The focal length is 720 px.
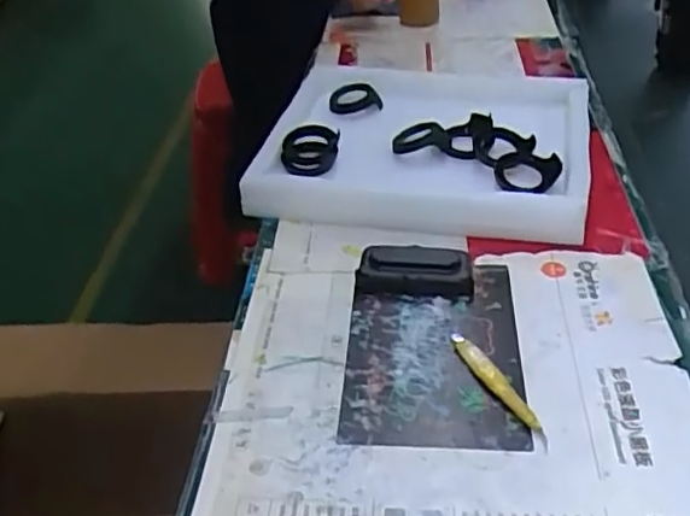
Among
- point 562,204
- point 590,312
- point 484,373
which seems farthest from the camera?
point 562,204

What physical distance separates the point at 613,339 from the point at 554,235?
0.466ft

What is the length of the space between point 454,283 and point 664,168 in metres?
0.588

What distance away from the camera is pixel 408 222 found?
74.1cm

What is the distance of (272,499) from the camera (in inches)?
20.15

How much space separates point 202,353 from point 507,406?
29.80 inches

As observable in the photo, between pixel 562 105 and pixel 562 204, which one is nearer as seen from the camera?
pixel 562 204

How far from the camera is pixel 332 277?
697mm

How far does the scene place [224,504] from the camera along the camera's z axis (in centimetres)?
51.3

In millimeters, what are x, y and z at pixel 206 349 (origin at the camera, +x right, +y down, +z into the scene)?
(-234, 154, 1224)

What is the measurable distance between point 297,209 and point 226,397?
0.825 feet

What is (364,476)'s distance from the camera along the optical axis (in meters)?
0.522

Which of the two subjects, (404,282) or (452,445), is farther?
(404,282)

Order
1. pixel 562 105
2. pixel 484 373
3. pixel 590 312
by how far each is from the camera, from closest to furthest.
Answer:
pixel 484 373 → pixel 590 312 → pixel 562 105

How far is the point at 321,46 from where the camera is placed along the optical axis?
3.999 feet

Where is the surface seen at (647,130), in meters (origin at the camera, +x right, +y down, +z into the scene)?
(0.426, -0.179, 1.016)

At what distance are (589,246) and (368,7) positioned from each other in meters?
0.709

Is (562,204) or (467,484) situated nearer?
(467,484)

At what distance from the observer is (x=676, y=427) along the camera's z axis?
1.741 feet

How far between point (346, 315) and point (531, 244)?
0.206 metres

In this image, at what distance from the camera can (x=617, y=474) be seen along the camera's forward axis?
0.512m

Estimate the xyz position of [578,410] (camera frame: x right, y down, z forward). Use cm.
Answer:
(17.9, 11.7, 55.3)

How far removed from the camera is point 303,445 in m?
0.546
